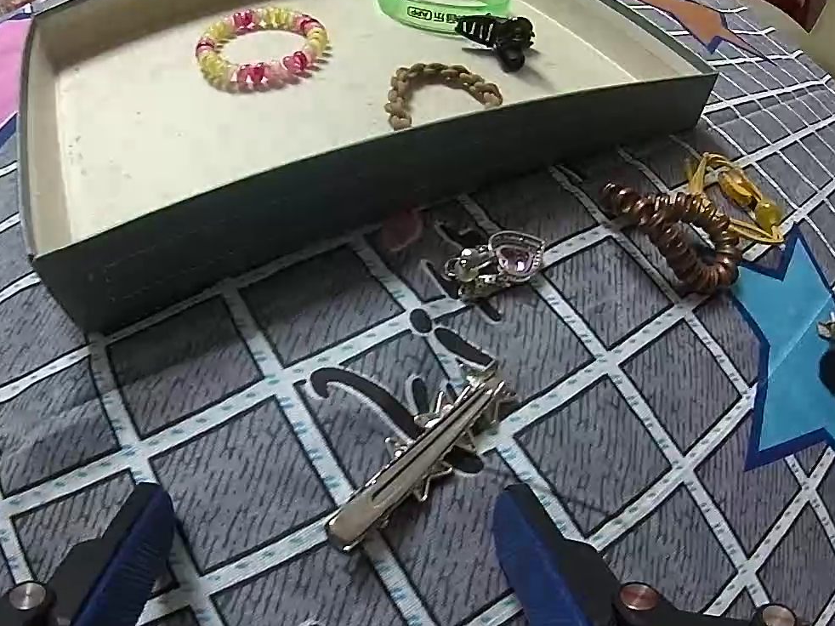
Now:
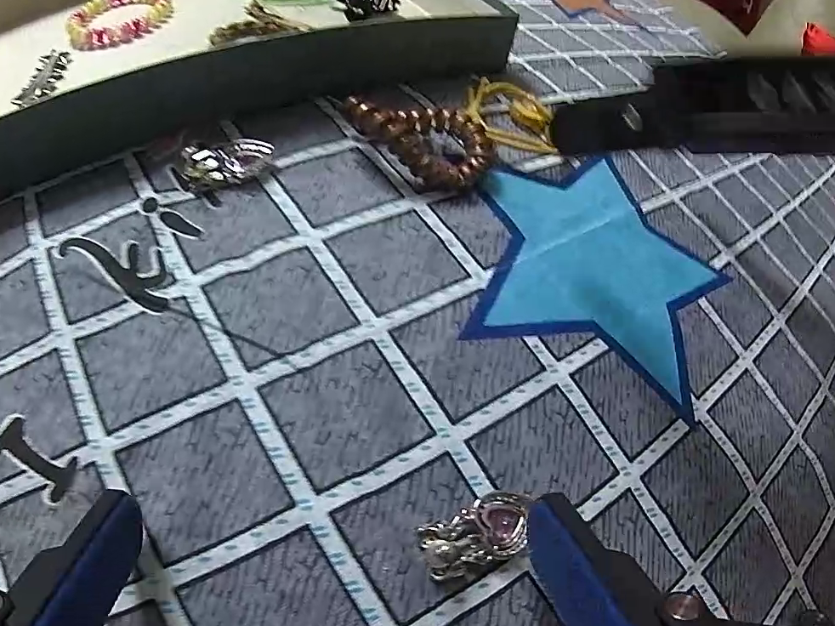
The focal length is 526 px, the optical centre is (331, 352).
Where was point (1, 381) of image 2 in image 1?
[273, 576]
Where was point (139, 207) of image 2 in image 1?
[409, 324]
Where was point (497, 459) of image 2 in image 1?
[776, 584]
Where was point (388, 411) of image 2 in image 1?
[704, 558]
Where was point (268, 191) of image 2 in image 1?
[546, 299]
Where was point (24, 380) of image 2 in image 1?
[310, 575]
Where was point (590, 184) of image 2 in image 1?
[798, 270]
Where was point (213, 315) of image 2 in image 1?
[537, 473]
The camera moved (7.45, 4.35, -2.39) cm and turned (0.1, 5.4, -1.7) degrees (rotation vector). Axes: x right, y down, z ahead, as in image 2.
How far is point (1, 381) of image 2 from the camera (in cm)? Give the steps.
In image 1: (273, 576)
Lens distortion: too large to triangulate
Depth by eye ≈ 13.6 cm
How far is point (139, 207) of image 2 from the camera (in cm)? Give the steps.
In image 1: (409, 324)
Lens distortion: too large to triangulate
Depth by eye ≈ 17.1 cm
